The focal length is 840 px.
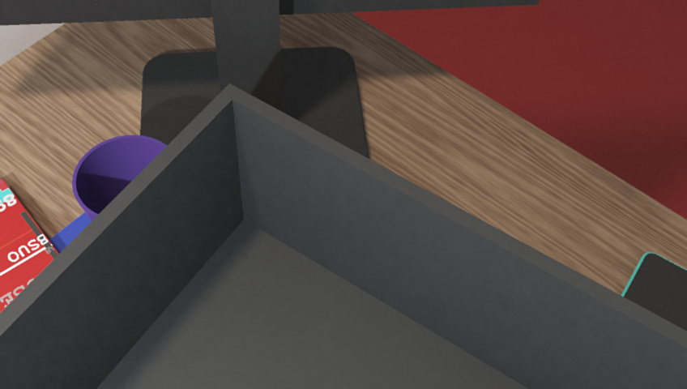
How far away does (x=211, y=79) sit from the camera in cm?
85.7

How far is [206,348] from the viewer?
2.280 ft

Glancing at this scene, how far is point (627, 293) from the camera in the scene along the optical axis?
740 mm

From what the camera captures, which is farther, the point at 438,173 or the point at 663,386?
the point at 438,173

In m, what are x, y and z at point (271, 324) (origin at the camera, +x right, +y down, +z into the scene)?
(-0.061, 0.110, 0.710)

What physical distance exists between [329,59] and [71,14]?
0.910 feet

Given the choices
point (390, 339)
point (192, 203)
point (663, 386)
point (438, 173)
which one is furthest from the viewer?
point (438, 173)

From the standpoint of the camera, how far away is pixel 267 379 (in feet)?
2.237

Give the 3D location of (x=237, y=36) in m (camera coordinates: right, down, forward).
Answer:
(-0.090, -0.134, 0.709)

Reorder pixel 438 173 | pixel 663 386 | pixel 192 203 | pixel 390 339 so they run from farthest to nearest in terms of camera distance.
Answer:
pixel 438 173 → pixel 390 339 → pixel 192 203 → pixel 663 386

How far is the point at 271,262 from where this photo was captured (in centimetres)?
74.4

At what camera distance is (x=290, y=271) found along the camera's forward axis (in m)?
0.739

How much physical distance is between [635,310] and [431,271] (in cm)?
15.8

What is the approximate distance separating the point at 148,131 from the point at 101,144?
4.49 inches

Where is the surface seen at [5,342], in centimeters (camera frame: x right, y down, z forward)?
(-21.1, 9.2, 52.3)

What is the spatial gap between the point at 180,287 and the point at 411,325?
201 mm

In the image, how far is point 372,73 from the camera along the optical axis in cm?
88.6

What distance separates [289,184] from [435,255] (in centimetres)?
13.3

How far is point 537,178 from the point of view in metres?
0.817

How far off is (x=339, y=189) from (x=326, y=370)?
159mm

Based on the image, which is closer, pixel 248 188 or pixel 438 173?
pixel 248 188

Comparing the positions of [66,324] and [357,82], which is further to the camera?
[357,82]

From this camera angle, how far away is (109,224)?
0.563m
